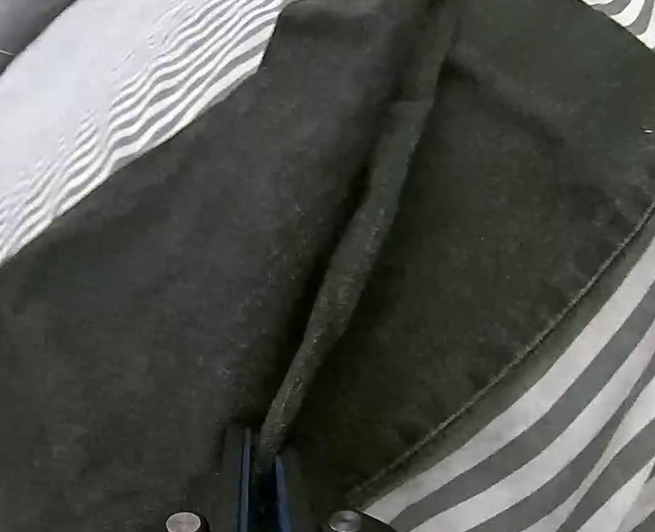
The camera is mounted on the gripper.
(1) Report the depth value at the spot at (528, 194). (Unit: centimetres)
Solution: approx. 12 centimetres
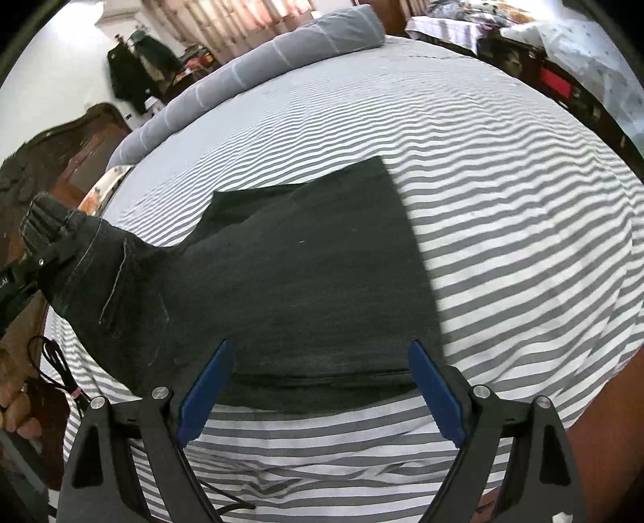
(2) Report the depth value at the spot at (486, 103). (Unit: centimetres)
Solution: approx. 28 centimetres
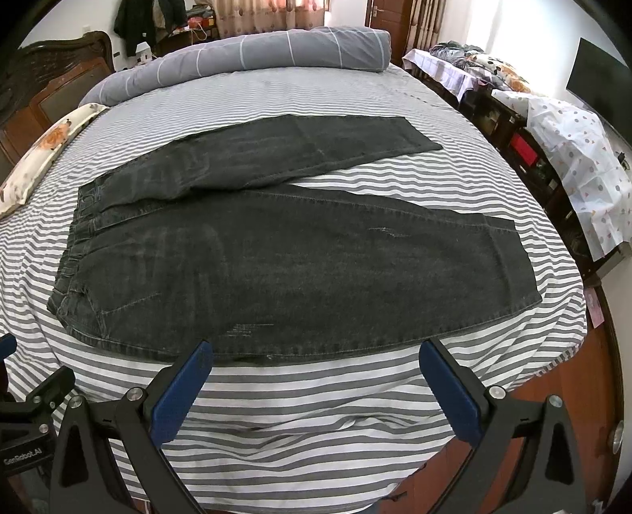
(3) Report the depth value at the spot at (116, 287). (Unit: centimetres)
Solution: approx. 25 centimetres
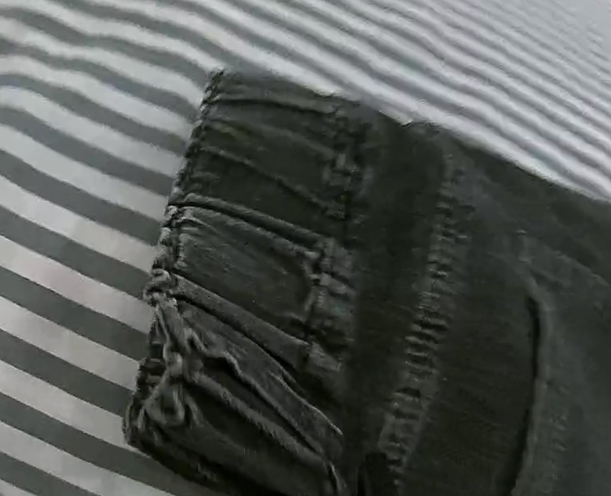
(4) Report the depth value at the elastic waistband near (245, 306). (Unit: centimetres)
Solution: approx. 13 centimetres
